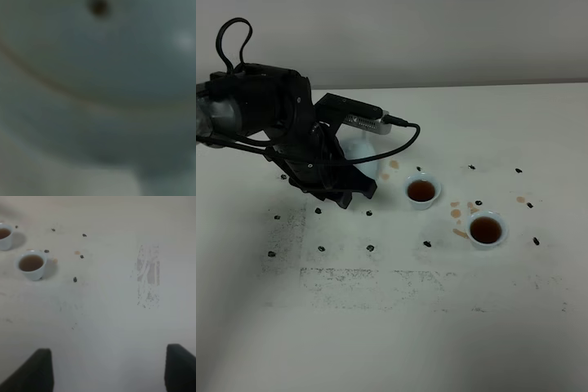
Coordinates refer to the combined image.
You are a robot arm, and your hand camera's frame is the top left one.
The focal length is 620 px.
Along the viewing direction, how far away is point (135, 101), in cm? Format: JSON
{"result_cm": 15.7}
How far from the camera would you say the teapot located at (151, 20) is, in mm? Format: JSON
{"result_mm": 155}
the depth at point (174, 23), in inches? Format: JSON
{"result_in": 6.1}
